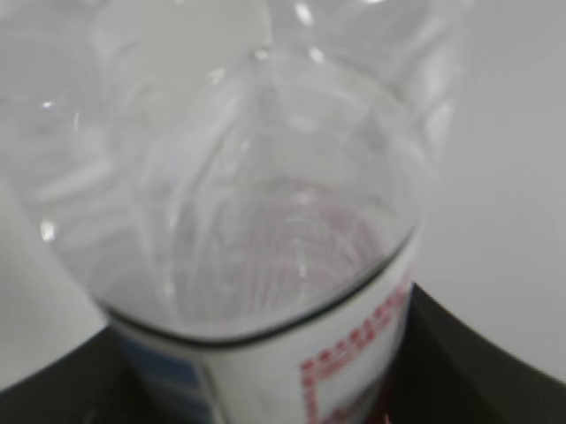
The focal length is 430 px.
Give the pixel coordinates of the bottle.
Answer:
[257,203]

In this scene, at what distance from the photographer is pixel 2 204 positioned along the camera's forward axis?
0.221 metres

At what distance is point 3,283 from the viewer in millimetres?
214

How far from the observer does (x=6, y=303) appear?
0.214m
